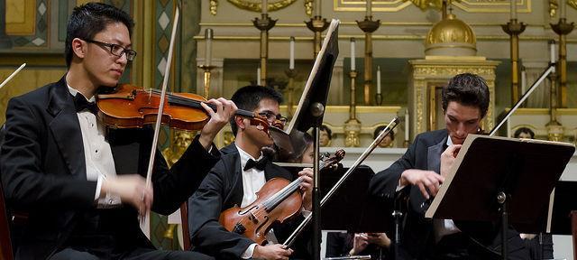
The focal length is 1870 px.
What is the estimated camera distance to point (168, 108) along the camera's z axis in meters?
6.35

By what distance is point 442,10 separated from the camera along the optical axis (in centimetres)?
1271

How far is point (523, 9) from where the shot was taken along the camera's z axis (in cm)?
1334

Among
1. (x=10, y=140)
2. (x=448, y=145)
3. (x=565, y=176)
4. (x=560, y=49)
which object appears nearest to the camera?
(x=10, y=140)

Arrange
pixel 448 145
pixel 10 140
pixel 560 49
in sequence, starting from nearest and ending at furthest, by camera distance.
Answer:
pixel 10 140
pixel 448 145
pixel 560 49

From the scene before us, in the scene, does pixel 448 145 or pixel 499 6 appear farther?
pixel 499 6

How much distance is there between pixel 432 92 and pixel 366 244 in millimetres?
1701

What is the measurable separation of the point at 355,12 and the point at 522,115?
7.52 feet

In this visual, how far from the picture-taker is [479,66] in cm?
1085

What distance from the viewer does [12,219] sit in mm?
5920

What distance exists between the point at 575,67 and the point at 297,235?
6734 mm

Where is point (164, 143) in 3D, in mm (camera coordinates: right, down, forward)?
(-872, 92, 13119)

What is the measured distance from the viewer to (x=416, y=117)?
11.0 m

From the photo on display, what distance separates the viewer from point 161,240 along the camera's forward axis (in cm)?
1274

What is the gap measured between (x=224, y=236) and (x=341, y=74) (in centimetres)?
600

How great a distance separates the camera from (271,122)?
7692 millimetres

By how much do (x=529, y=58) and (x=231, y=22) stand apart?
2.14m

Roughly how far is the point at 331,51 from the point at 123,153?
2.88 feet

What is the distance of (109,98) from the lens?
616 cm

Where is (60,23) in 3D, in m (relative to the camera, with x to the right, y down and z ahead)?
(-1.62, -0.76, 13.24)

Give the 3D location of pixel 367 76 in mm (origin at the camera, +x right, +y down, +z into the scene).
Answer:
(493, -335, 11671)

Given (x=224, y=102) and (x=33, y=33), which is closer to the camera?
(x=224, y=102)
